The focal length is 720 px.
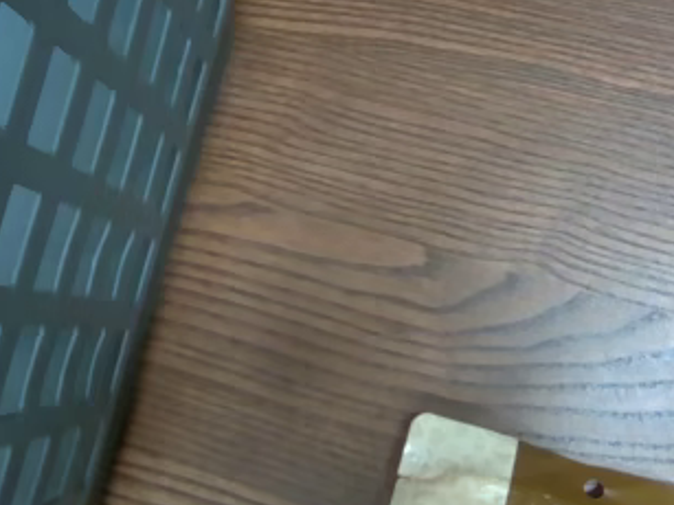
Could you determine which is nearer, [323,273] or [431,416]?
[431,416]

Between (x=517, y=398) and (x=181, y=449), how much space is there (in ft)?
0.489

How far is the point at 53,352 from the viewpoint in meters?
0.224

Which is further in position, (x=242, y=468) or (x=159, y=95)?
(x=242, y=468)

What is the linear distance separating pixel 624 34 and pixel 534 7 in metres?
0.040

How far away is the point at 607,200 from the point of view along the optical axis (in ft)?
0.973

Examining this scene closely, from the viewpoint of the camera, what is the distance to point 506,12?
0.317 metres

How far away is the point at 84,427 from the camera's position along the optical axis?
0.858ft

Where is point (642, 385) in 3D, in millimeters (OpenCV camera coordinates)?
(126, 55, 283)

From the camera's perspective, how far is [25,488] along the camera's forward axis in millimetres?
225

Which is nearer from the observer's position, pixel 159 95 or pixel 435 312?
pixel 159 95

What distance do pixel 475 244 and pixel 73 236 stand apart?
0.162 meters

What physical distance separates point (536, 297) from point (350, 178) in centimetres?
9.6

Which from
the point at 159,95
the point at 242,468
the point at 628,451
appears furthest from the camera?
the point at 242,468

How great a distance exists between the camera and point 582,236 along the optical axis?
0.296 m

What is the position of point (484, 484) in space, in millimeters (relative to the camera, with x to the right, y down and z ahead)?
(57, 90, 268)

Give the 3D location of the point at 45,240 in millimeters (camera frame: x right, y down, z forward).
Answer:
(-80, -3, 201)

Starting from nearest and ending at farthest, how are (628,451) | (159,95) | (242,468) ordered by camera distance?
1. (159,95)
2. (628,451)
3. (242,468)

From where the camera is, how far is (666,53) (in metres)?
0.301

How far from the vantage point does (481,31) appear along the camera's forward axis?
31.8 cm

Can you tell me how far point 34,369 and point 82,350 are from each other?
0.030 metres

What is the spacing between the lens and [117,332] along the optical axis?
27.2 centimetres

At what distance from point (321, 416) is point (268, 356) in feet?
0.115
